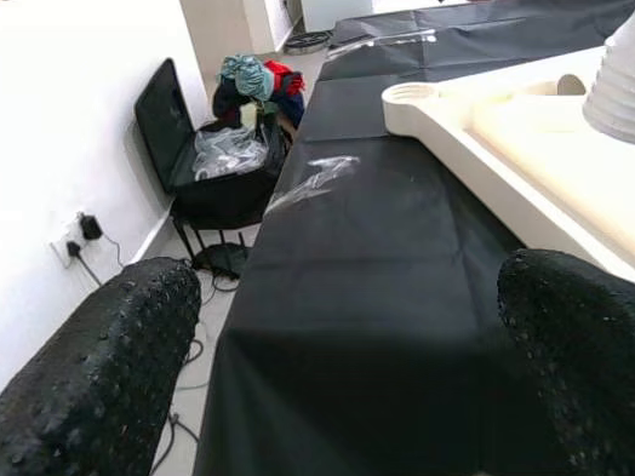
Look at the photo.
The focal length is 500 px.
### Depth to the point at <485, 363>, please.
28.1 cm or so.

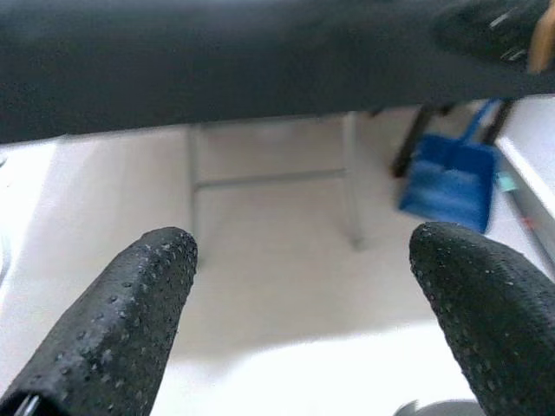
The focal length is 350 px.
### Depth to the blue dustpan at <446, 187>, please.
97.6 cm or so.

